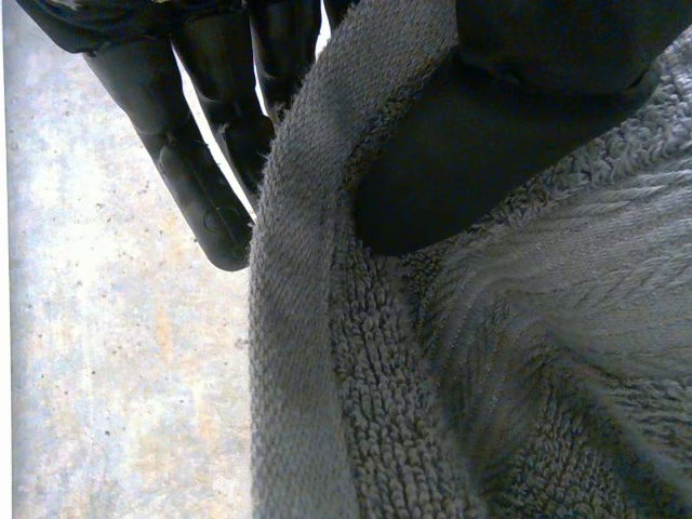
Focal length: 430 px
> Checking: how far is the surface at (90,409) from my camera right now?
That's 0.624 m.
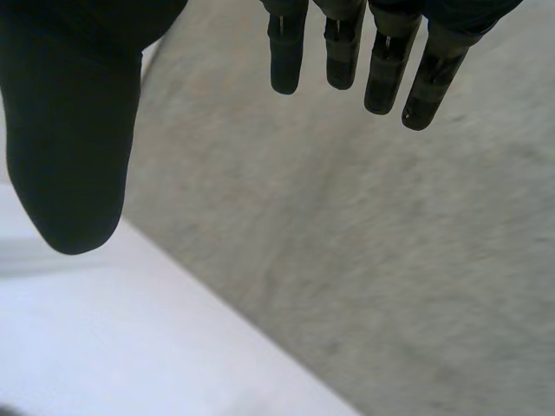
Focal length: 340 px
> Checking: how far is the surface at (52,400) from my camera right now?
That's 0.369 m.
